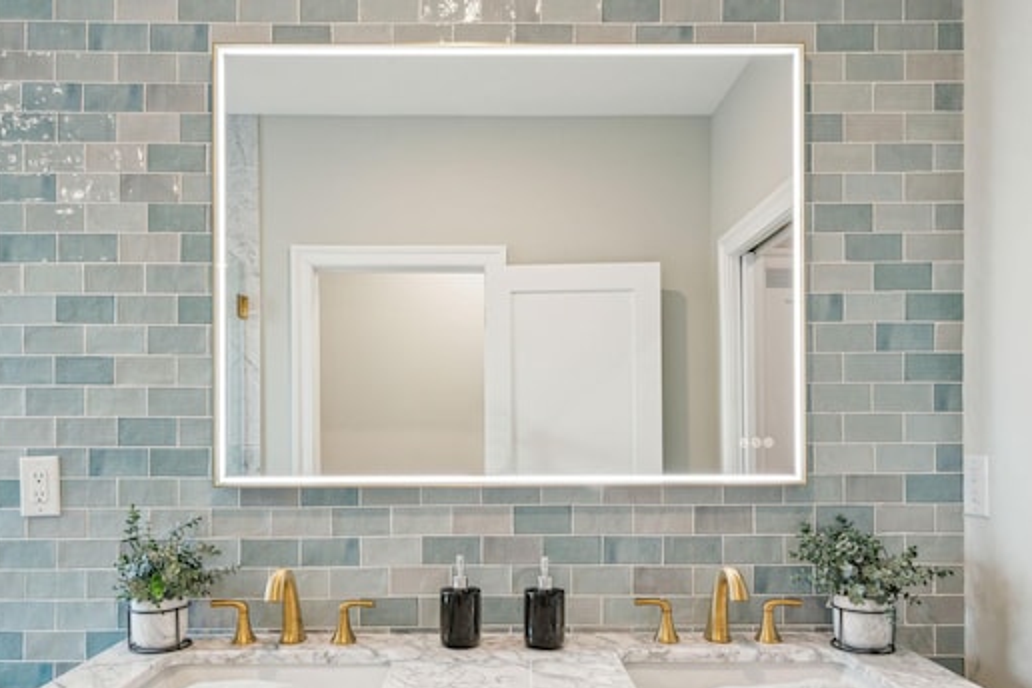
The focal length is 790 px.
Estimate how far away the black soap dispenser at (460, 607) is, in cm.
159.3
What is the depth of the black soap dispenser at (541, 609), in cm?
158.0
